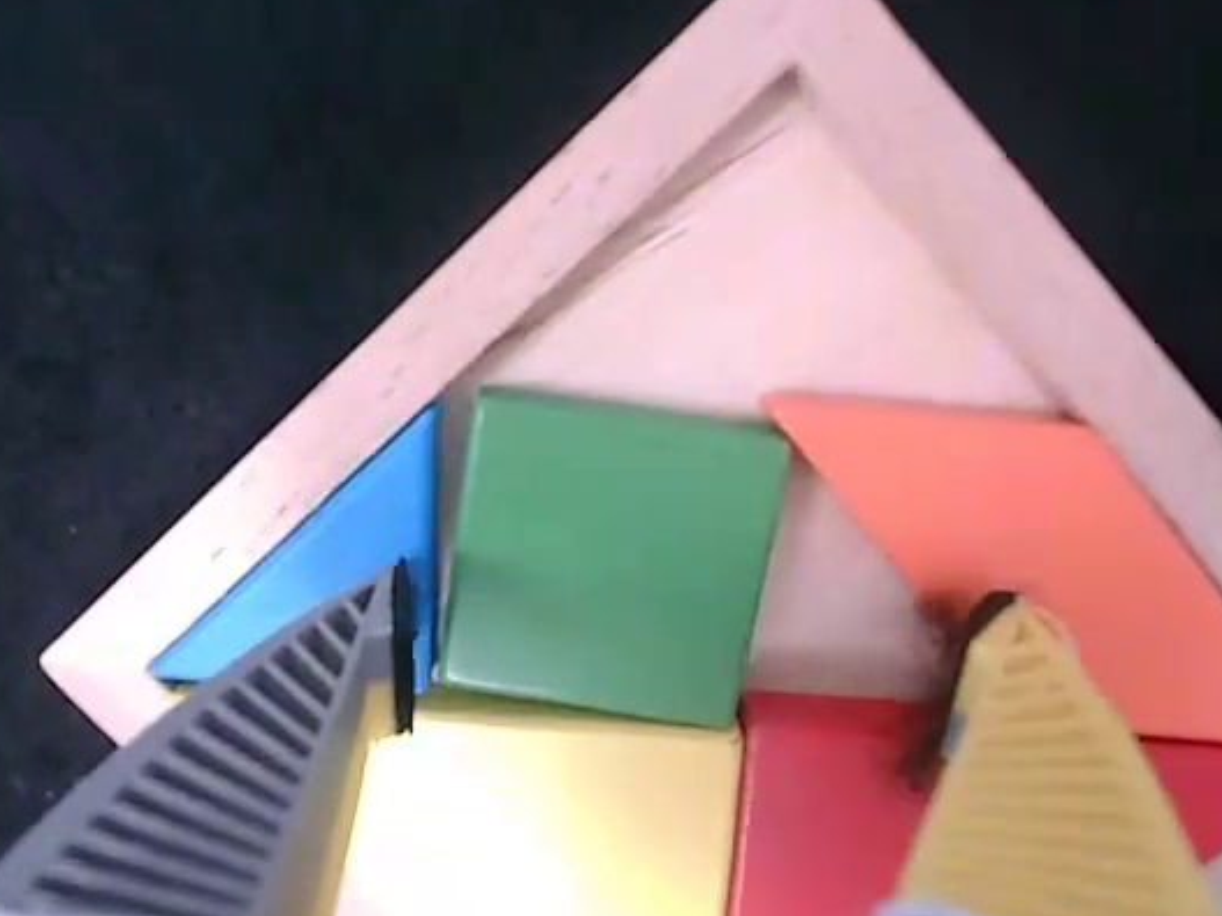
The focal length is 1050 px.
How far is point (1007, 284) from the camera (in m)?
0.111
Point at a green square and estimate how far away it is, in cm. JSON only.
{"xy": [613, 522], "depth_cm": 12.1}
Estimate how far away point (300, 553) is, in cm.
12.4
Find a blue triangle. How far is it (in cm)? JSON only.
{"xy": [376, 522], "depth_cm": 12.3}
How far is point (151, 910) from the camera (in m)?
0.079
